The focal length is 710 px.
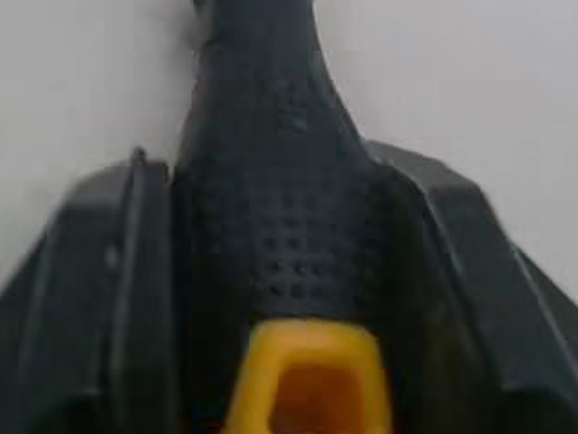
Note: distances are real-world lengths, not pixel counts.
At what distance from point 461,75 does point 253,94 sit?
4.6 cm

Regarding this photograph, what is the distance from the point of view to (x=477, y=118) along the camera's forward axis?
0.372 ft

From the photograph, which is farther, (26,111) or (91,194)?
(26,111)

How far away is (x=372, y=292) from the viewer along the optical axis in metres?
0.075

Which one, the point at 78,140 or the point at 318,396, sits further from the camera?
the point at 78,140

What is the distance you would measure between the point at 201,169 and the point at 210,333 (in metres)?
0.019

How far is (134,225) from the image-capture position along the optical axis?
0.216 ft

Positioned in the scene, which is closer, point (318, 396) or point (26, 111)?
point (318, 396)

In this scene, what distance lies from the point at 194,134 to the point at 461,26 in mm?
60

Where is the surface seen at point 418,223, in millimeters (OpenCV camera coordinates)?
(12, 0, 71)

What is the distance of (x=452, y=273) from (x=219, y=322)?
0.023 m

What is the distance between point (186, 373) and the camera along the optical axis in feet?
0.237

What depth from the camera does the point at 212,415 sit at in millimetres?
70

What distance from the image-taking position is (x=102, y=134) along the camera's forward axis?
0.103m

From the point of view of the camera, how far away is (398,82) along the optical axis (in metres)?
0.115

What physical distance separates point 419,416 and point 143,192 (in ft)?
0.111

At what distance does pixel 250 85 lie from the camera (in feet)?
0.283

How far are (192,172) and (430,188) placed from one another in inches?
1.03

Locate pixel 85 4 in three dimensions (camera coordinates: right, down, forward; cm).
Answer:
(-3.4, -3.6, 11.5)

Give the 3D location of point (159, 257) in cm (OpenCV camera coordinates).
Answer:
(-1.2, 0.4, 6.4)

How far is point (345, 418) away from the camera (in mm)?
72
